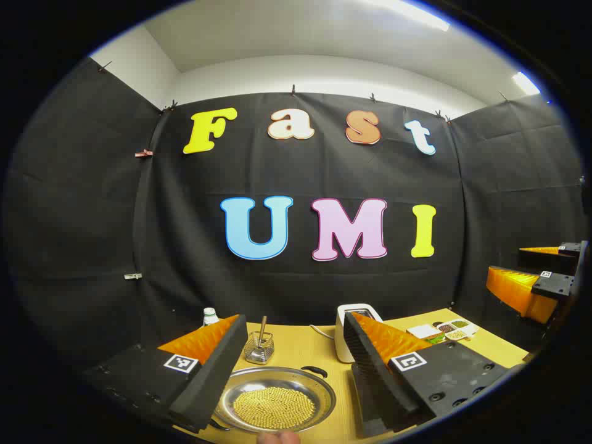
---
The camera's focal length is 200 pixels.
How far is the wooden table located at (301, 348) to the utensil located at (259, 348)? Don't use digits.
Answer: eighteen centimetres
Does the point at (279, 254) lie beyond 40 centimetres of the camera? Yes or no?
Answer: yes
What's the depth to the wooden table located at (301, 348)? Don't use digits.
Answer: fifty-seven centimetres
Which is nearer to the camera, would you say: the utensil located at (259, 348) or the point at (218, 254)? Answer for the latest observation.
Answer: the utensil located at (259, 348)
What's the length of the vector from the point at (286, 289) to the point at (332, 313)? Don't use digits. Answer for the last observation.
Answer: twenty-seven centimetres
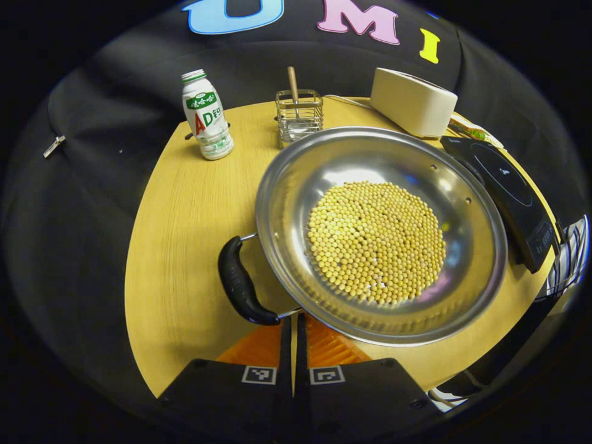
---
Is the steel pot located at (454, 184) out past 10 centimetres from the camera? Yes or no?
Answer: yes
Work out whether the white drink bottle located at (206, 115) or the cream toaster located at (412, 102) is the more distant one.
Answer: the cream toaster
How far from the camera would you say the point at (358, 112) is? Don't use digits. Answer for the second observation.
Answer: forty-four centimetres
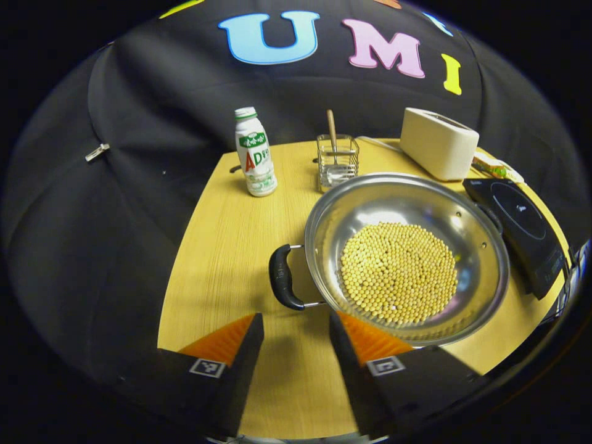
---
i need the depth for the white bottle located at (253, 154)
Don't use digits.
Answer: thirty-two centimetres
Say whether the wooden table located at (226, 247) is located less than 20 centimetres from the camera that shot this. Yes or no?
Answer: no
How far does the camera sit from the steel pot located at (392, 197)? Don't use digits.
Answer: twenty-eight centimetres
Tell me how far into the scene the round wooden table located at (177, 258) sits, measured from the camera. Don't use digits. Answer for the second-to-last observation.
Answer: twenty-one centimetres
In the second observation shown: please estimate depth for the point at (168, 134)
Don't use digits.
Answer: forty-nine centimetres
